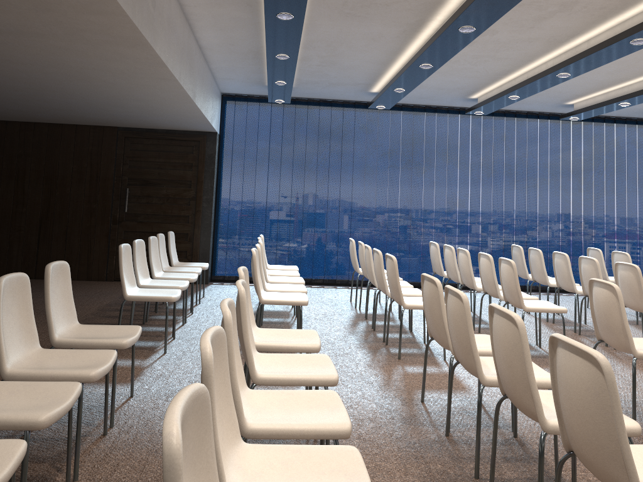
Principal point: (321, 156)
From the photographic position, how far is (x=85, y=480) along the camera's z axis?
2.55 meters

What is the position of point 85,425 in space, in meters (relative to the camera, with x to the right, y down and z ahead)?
(-1.36, 1.55, 3.17)

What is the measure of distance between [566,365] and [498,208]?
8.00 metres

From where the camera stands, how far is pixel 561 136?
32.6 feet

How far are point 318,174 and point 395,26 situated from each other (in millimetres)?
4194

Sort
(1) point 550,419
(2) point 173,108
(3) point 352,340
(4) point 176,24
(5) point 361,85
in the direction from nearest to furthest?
1. (1) point 550,419
2. (4) point 176,24
3. (3) point 352,340
4. (2) point 173,108
5. (5) point 361,85

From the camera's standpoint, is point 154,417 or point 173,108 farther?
point 173,108

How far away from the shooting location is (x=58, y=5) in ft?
11.0

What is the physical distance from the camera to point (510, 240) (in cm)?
953

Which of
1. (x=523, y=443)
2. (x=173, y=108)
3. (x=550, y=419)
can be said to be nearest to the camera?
(x=550, y=419)

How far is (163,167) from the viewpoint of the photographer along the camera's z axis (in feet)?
29.3

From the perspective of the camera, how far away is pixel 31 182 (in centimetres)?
867

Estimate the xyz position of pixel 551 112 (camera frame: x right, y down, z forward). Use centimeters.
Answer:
(411, -78, 987)

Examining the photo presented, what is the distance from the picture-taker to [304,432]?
209 centimetres

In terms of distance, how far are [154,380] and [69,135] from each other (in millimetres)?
5884

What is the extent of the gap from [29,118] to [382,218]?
19.0 feet

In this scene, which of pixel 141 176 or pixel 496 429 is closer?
pixel 496 429

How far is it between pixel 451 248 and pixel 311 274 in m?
2.99

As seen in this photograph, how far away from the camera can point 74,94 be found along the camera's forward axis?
6239mm

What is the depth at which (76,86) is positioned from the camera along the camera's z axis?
5.81 metres

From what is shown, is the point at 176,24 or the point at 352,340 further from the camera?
the point at 352,340

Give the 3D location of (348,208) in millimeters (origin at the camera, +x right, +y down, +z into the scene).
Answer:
(452, 893, 9329)

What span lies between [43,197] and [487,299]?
7134 mm
